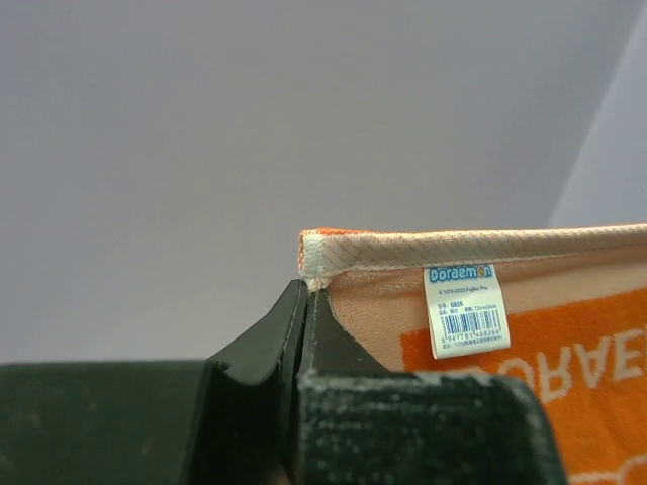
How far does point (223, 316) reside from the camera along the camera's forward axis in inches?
31.20

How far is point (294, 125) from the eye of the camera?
0.618m

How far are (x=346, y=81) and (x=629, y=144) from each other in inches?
23.60

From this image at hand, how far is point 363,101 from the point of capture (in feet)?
2.068

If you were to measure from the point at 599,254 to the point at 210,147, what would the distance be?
0.533 m

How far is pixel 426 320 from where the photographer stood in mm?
155

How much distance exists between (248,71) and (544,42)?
0.509 meters

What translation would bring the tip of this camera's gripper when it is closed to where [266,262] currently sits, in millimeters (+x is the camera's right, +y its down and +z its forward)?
(-98, 11, 598)

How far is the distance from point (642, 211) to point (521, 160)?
0.831ft

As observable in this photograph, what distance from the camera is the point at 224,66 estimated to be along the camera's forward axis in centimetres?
54.4

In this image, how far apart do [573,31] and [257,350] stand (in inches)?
33.10

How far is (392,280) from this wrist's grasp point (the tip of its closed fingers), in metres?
0.032

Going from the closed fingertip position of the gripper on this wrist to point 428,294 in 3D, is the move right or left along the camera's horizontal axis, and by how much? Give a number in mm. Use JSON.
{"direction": "right", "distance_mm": 45}

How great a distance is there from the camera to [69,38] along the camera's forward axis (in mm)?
477

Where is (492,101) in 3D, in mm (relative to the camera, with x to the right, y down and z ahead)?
(305, -259, 703)

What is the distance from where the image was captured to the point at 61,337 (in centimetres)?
70.7

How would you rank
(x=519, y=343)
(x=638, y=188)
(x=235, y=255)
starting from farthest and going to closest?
(x=638, y=188)
(x=235, y=255)
(x=519, y=343)

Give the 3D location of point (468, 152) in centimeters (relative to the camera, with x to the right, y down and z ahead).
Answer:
(27.7, -17.9, 74.7)

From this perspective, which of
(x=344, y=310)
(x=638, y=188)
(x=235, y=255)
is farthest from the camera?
(x=638, y=188)

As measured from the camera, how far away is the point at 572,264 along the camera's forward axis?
0.174 metres

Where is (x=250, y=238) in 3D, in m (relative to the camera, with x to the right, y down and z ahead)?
(-0.127, -0.014, 0.708)

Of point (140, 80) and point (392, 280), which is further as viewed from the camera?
point (140, 80)

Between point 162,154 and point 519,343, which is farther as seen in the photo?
point 162,154

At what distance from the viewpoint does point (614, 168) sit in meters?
0.812

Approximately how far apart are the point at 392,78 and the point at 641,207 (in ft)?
1.882

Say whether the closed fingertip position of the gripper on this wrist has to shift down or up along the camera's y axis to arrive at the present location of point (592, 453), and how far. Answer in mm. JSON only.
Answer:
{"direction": "down", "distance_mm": 75}

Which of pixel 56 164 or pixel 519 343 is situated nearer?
pixel 519 343
